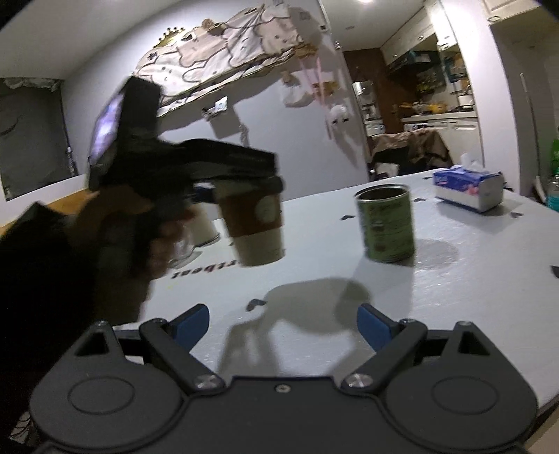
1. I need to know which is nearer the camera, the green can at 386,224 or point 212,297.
the green can at 386,224
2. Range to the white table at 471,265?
239mm
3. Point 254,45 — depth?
1004mm
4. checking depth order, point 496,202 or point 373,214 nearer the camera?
point 373,214
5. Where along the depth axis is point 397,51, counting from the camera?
2190mm
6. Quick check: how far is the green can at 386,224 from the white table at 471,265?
115mm
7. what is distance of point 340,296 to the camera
271mm
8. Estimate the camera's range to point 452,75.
1512mm
